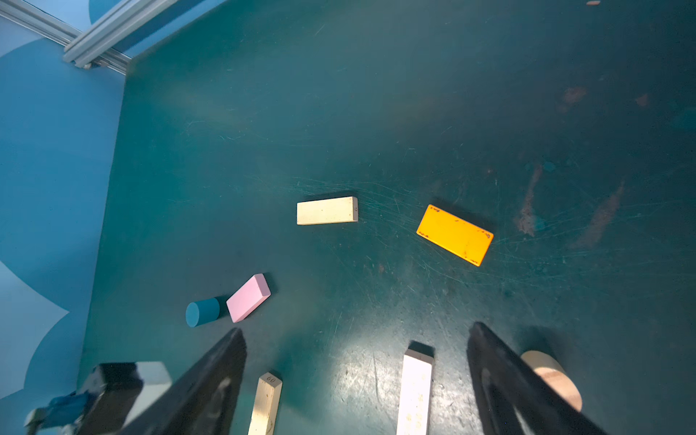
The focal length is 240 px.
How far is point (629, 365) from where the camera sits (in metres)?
0.168

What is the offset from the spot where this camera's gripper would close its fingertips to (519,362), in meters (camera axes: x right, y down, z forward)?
(0.051, -0.005, -0.022)

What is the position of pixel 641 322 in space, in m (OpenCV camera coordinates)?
(0.200, 0.080, 0.168)

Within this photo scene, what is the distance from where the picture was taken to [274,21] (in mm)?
378

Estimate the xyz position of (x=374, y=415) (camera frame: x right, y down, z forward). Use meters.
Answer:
(0.022, 0.196, 0.236)

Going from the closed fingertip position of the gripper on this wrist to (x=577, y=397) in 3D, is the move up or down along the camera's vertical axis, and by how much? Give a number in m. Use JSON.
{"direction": "down", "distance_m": 0.068}

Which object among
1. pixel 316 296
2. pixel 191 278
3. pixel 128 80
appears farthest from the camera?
pixel 128 80

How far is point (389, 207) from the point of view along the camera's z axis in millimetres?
258

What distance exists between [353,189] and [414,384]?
7.17 inches

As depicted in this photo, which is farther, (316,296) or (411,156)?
(316,296)

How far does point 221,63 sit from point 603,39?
0.499 meters

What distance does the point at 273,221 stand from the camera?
0.324m

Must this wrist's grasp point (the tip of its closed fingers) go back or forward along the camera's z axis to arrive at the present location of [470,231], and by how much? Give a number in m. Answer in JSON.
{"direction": "forward", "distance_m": 0.115}

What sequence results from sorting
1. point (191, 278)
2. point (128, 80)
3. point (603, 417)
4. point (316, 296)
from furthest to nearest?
point (128, 80) > point (191, 278) > point (316, 296) > point (603, 417)

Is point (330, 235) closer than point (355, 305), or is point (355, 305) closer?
point (355, 305)

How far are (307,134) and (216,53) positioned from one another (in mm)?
275

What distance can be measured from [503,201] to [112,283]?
0.686m

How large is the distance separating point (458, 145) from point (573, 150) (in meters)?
0.086

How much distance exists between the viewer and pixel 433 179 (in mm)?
242

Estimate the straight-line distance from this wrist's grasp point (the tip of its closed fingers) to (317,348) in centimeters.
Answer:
21.0

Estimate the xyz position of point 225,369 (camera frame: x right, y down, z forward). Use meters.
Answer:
(-0.042, 0.053, 0.081)

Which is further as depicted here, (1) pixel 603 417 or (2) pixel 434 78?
(2) pixel 434 78

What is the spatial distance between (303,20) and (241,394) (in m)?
0.482

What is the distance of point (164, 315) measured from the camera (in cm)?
40.1

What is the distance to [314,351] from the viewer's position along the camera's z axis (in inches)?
10.78

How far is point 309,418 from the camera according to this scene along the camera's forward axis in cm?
26.6

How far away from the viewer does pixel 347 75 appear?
30.4cm
